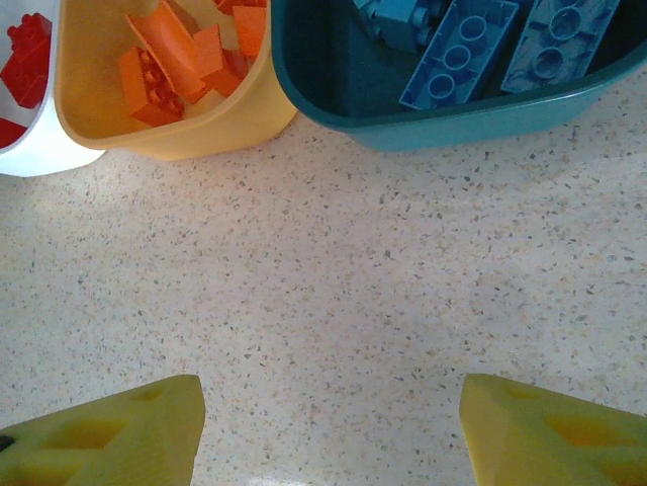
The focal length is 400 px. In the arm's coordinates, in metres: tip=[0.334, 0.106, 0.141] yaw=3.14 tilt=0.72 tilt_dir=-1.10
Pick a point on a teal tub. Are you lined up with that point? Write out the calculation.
Teal tub: pixel (345, 80)
Going straight down, the gripper lands at: (420, 348)
Offset right in the picture ≈ -0.034 m
Offset up in the picture ≈ 0.157 m
Picture right, in the arm's axes = (cos(yaw), sin(yaw)) = (cos(3.14), sin(3.14)) = (-1.000, 0.002)
Picture up, in the arm's axes = (-sin(yaw), cos(yaw)) = (-0.002, -1.000)
Move = offset right × picture right + offset up × picture up = -0.034 × (-1.000, 0.002) + 0.157 × (-0.002, -1.000) = (0.034, -0.157) m
New position = tip + move = (0.334, 0.106) + (0.034, -0.157) = (0.368, -0.051) m
Length of the move = √(0.034² + (-0.157)²) = 0.161 m
Lined up (within 0.02 m)? 0.161 ≥ 0.02, so no
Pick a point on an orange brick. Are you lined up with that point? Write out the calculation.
Orange brick: pixel (154, 105)
Going straight down, the gripper lands at: (420, 348)
Offset right in the picture ≈ -0.164 m
Offset up in the picture ≈ 0.159 m
Picture right, in the arm's axes = (cos(yaw), sin(yaw)) = (cos(3.14), sin(3.14)) = (-1.000, 0.002)
Picture up, in the arm's axes = (-sin(yaw), cos(yaw)) = (-0.002, -1.000)
Move = offset right × picture right + offset up × picture up = -0.164 × (-1.000, 0.002) + 0.159 × (-0.002, -1.000) = (0.164, -0.159) m
New position = tip + move = (0.334, 0.106) + (0.164, -0.159) = (0.498, -0.053) m
Length of the move = √(0.164² + (-0.159)²) = 0.228 m
Lined up (within 0.02 m)? 0.228 ≥ 0.02, so no
